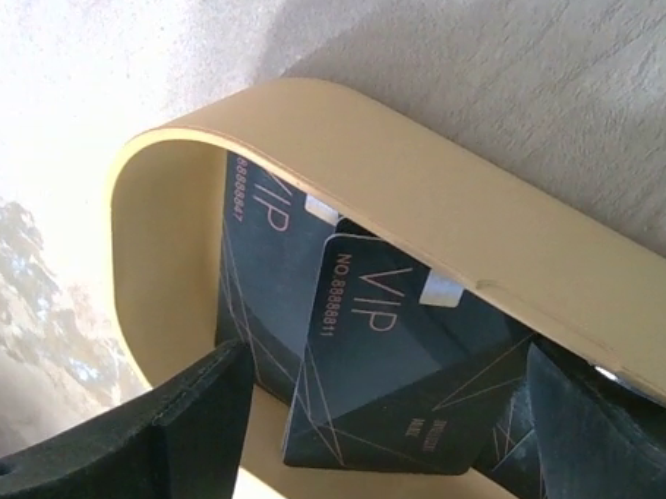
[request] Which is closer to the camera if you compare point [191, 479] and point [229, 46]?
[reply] In the comparison between point [191, 479] and point [229, 46], the closer to the camera is point [191, 479].
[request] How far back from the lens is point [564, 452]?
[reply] From the lens, point [564, 452] is about 11.4 cm away.
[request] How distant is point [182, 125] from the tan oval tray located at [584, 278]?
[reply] Going straight from the tan oval tray located at [584, 278] to point [182, 125] covers 7.8 cm.
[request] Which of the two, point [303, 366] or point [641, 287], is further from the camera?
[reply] Of point [303, 366] and point [641, 287], the one farther from the camera is point [303, 366].
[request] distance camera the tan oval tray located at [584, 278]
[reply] The scene depth at the tan oval tray located at [584, 278] is 10.6 cm.
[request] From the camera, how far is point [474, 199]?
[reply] Point [474, 199] is at a depth of 11.6 cm.
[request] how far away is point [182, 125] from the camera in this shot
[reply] From the viewpoint of this photo, point [182, 125] is 12.2 cm away.
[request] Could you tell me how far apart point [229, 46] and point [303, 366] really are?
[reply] The vector from point [229, 46] to point [303, 366] has a length of 8.1 cm.
